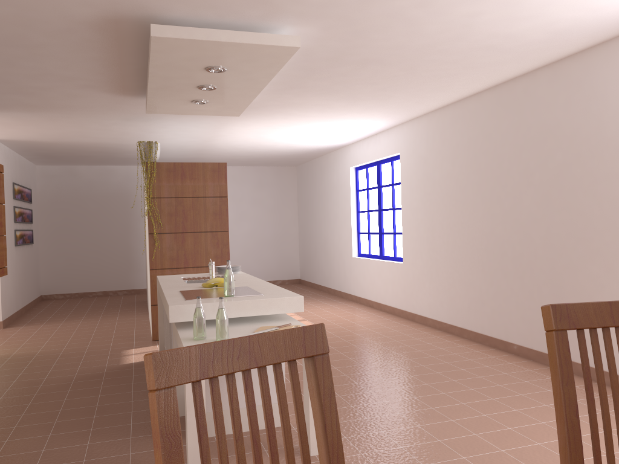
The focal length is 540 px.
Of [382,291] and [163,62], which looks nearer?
[163,62]

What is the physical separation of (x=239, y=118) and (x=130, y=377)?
10.2ft

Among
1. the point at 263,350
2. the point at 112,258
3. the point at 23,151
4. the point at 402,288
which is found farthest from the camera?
the point at 112,258

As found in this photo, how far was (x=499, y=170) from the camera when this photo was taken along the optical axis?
5045mm

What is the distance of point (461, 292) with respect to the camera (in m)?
5.70

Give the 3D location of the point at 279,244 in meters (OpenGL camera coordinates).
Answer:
(-0.63, -0.27, -11.30)

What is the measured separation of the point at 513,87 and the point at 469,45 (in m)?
1.19

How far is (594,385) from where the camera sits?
3.95 m

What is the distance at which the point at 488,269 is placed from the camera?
5.24 metres

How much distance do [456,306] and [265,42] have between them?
3696 millimetres

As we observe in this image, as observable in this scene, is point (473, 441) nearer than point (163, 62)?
Yes

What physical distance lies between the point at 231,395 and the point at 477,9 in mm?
3029

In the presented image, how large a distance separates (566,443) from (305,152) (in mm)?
8393

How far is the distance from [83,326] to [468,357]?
494cm

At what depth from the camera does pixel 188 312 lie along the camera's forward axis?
10.3ft

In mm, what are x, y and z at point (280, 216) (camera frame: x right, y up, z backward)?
(-618, 325, -11298)

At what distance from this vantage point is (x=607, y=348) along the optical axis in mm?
1151

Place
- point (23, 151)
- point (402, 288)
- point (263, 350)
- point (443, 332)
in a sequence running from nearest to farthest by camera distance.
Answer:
1. point (263, 350)
2. point (443, 332)
3. point (402, 288)
4. point (23, 151)

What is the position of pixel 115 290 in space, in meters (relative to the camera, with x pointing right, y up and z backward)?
(-3.73, -1.12, -10.31)

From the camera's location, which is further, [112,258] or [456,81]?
[112,258]

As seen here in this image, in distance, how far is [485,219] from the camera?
526 centimetres

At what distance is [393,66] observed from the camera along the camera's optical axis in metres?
4.32

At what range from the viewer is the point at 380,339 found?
18.7 feet
